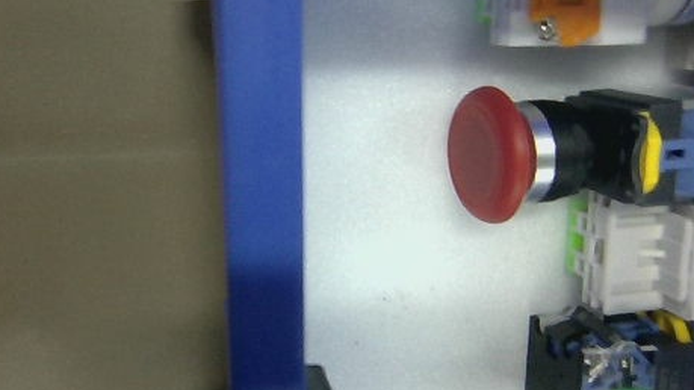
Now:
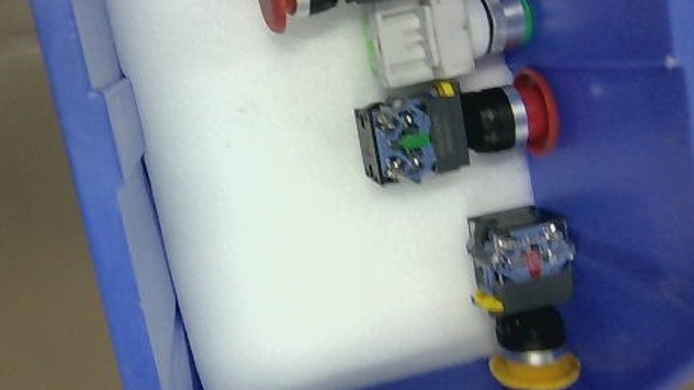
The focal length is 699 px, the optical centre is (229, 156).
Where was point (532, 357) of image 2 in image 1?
out of view
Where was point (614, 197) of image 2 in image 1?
out of view
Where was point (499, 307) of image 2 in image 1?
out of view
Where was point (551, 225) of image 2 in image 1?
out of view
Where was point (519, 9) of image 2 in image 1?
out of view
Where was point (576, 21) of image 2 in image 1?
out of view
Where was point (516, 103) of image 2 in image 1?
out of view
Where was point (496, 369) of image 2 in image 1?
out of view
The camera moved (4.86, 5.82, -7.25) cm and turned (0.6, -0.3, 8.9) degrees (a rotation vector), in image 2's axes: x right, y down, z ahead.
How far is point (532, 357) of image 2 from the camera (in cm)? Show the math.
In image 1: out of view, so can't triangulate
Estimated depth ≈ 31.0 cm
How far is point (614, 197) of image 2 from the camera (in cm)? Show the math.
In image 1: out of view, so can't triangulate
Estimated depth ≈ 26.5 cm
